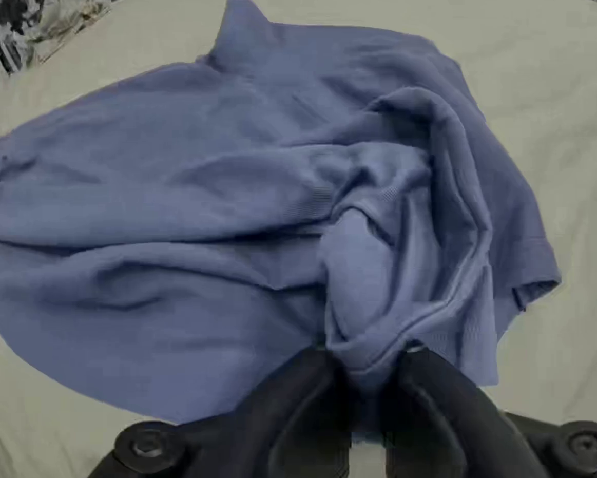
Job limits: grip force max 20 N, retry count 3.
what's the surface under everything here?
a cream-colored cloth or sheet
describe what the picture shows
A black gripper is pinching a rumpled blue shirt that lies on a cream-colored cloth surface.
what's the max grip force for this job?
20 N
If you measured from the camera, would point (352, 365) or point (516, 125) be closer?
point (352, 365)
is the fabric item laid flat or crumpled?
crumpled, partly bunched up
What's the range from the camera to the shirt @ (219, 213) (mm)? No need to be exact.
around 127 mm
